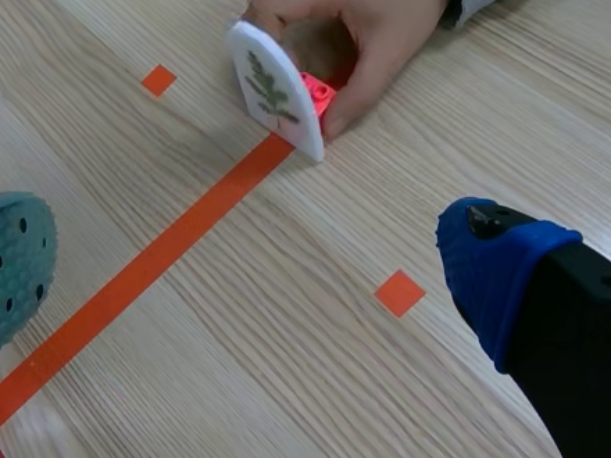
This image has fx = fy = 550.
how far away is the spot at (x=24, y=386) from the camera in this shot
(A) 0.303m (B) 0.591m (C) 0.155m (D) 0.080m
A
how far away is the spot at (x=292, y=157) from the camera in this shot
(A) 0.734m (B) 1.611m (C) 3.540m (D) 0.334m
D
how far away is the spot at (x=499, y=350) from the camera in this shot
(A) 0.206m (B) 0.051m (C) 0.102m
C
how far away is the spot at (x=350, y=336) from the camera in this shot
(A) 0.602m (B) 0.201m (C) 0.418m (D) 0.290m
D
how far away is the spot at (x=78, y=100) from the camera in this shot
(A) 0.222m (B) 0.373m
B
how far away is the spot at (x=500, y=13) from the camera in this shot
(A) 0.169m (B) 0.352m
B
